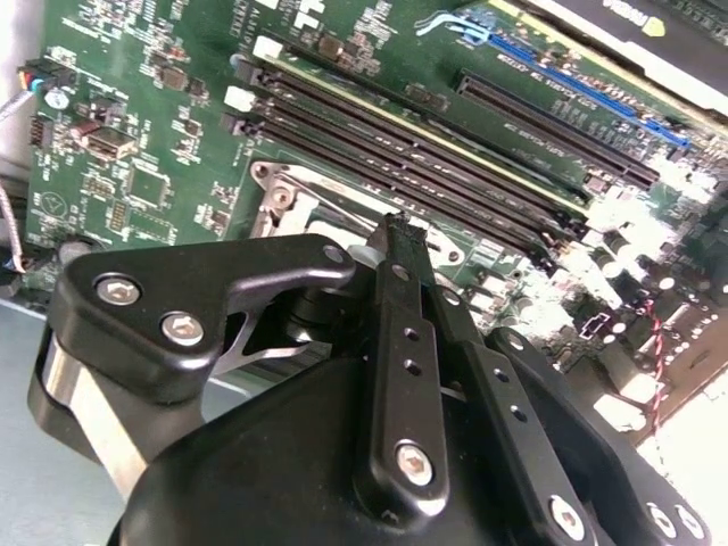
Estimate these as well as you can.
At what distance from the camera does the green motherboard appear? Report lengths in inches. The green motherboard sits about 7.2 inches away.
